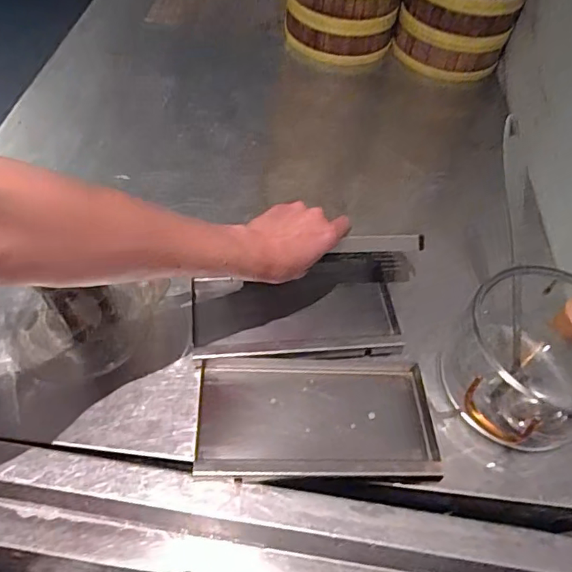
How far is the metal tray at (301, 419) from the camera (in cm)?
47.1
